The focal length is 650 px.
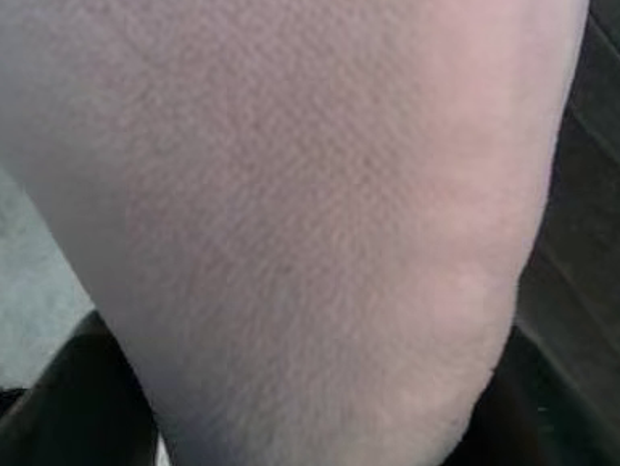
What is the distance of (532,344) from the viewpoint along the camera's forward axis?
0.233ft

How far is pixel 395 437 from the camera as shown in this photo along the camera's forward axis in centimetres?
6.3

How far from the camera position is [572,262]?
0.527 meters

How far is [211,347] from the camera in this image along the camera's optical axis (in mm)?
60

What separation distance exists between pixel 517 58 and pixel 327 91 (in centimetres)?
1.8

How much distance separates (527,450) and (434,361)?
0.43 inches

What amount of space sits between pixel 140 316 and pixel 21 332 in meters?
0.601

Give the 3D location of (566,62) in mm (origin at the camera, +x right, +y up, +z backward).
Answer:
(24, 16, -66)

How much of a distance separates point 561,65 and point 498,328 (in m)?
0.026

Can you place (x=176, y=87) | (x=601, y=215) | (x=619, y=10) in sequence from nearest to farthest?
(x=176, y=87), (x=619, y=10), (x=601, y=215)

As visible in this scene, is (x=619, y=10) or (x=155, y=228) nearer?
(x=155, y=228)

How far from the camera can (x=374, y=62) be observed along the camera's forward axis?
55 millimetres

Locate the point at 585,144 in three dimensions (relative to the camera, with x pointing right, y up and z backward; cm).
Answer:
(17.4, 5.7, -44.1)

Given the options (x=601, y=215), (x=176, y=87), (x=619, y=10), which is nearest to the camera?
(x=176, y=87)

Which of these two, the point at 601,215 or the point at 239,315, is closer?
the point at 239,315

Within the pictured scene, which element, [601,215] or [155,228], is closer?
[155,228]

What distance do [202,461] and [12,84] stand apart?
0.042 metres

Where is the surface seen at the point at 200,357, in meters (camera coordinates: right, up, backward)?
(-0.010, -0.012, -0.061)

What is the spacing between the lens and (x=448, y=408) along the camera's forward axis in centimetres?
6.4

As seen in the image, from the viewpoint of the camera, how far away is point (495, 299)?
0.064m

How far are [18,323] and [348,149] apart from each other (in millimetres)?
617

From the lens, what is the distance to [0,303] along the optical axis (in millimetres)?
591

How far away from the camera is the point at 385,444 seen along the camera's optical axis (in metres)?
0.063
